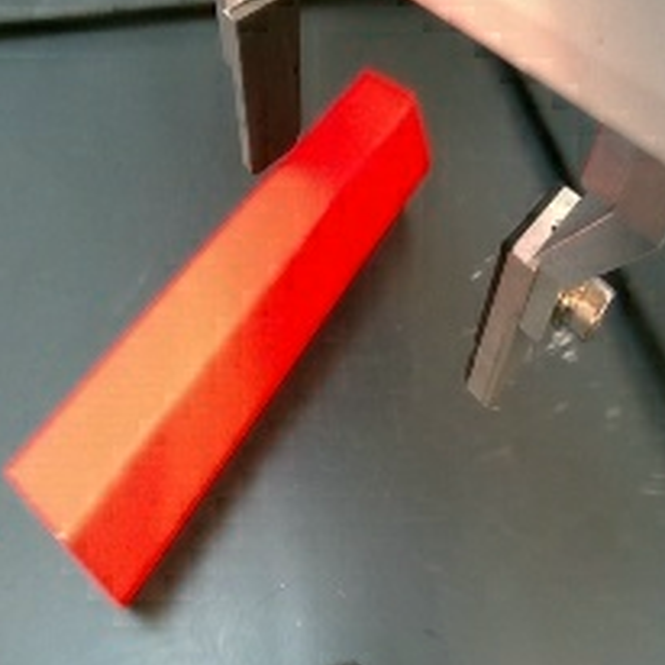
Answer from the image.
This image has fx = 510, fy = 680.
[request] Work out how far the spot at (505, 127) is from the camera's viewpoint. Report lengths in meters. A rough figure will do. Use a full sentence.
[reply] The estimated depth of the spot at (505, 127) from the camera is 0.23 meters.
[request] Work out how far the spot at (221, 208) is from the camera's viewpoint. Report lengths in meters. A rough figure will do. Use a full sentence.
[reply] The estimated depth of the spot at (221, 208) from the camera is 0.20 meters.
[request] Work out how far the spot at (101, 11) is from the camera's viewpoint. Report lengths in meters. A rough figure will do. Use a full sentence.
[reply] The estimated depth of the spot at (101, 11) from the camera is 0.26 meters.
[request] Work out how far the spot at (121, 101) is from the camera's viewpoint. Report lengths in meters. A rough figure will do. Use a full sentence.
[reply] The estimated depth of the spot at (121, 101) from the camera is 0.23 meters.
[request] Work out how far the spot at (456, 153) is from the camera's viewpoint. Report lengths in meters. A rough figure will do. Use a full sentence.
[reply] The estimated depth of the spot at (456, 153) from the camera is 0.22 meters.
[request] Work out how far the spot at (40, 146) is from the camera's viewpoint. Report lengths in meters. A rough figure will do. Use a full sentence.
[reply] The estimated depth of the spot at (40, 146) from the camera is 0.22 meters.
